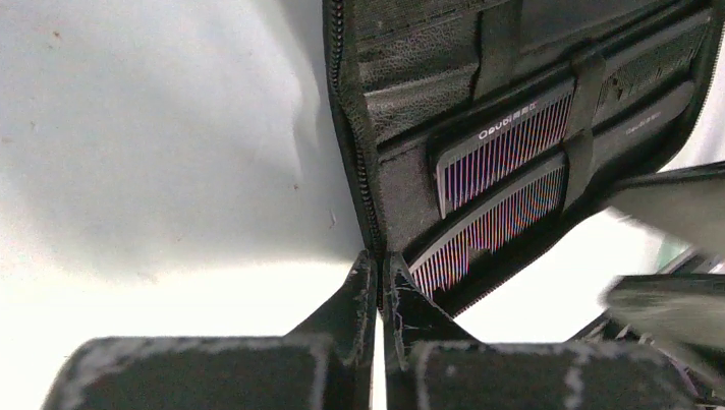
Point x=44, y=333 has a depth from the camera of 10.4 centimetres.
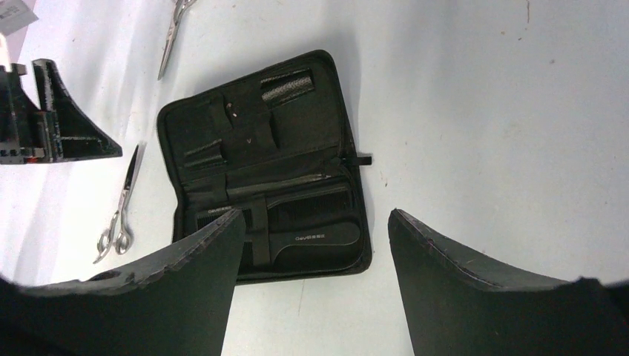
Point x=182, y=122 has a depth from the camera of 36.0 centimetres.
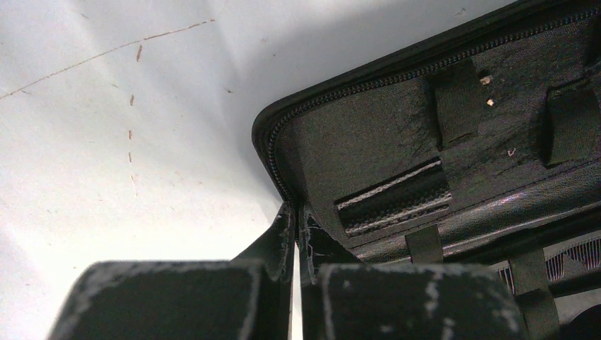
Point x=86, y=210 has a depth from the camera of 14.6 centimetres.
